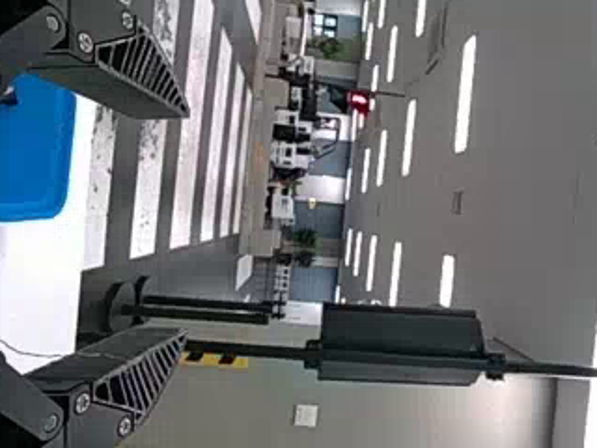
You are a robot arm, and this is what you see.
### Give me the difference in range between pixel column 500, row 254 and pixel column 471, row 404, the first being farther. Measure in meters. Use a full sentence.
The range offset of pixel column 500, row 254 beyond pixel column 471, row 404 is 0.9 m.

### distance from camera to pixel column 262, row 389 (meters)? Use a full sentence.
The distance between the lens and pixel column 262, row 389 is 2.3 m.

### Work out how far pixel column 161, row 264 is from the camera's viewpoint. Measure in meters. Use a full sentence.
The z-distance from the camera to pixel column 161, row 264 is 3.0 m.

